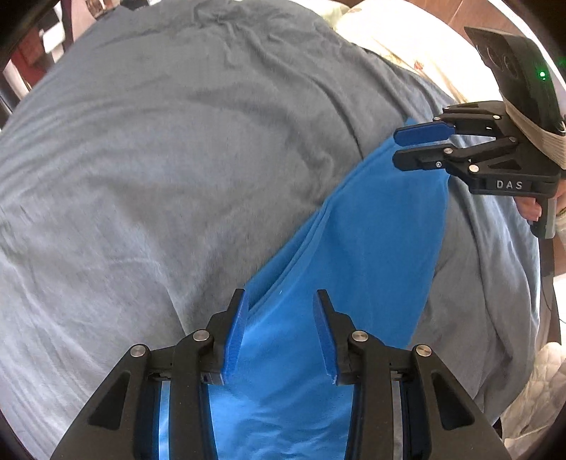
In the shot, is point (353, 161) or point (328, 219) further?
point (353, 161)

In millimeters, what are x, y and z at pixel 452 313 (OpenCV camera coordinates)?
(192, 82, 180)

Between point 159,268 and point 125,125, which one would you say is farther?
point 125,125

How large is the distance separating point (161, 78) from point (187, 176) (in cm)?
21.0

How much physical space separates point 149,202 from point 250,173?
0.332 ft

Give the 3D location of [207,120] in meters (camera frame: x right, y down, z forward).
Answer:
(-0.084, -0.136, 0.211)

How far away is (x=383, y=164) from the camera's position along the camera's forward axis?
8.38 inches

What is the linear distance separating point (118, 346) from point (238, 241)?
0.15 meters

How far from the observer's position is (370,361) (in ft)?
0.20

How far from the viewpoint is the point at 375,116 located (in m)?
0.24

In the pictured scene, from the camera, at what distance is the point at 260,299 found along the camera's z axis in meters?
0.16

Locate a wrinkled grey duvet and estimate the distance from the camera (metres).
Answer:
(176, 159), 0.193 metres

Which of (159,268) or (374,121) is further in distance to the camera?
(374,121)

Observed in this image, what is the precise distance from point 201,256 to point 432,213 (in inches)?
9.75

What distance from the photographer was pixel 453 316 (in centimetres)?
17.9

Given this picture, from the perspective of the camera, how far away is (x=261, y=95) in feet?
0.72

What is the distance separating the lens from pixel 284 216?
19.0cm

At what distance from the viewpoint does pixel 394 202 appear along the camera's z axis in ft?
0.67
